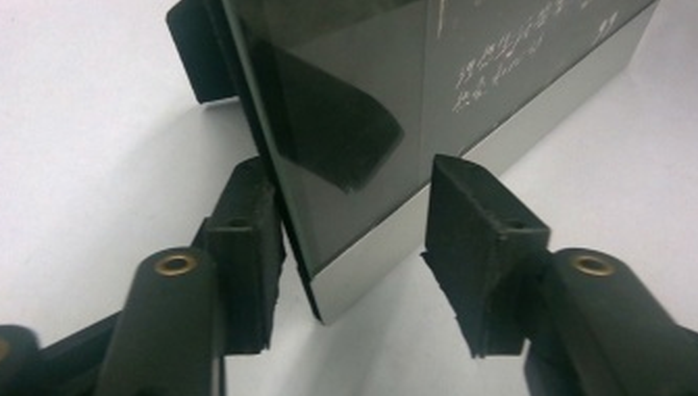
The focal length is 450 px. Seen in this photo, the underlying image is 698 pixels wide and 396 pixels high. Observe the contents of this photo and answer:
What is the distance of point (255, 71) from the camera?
7.1 cm

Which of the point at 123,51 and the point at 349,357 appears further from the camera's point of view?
the point at 123,51

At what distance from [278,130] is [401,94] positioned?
0.029m

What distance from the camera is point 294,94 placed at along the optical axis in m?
0.077

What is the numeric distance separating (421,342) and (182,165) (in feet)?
0.320

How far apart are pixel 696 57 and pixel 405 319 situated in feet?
0.551

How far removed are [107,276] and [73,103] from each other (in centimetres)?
7.4

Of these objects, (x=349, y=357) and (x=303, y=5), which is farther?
(x=349, y=357)

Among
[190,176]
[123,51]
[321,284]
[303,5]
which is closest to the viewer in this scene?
[303,5]

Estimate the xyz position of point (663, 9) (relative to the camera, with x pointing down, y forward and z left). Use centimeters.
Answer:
(-8.3, 20.7, -13.8)

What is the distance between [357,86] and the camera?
85 millimetres

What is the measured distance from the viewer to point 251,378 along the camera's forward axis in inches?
4.76

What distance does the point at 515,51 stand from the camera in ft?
0.387

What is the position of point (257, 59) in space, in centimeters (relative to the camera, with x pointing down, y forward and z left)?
(-2.1, 7.0, 1.4)

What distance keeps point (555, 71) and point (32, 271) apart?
0.559 ft

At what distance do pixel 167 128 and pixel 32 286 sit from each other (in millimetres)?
68

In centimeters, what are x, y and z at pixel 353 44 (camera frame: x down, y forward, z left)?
(-2.7, 8.0, -0.1)

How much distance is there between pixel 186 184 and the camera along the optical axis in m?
0.150

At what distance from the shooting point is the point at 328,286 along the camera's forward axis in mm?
110

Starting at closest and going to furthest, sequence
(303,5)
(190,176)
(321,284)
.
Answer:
(303,5)
(321,284)
(190,176)

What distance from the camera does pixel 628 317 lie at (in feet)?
0.207

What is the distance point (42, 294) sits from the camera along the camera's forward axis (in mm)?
129

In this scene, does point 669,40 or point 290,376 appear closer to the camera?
point 290,376
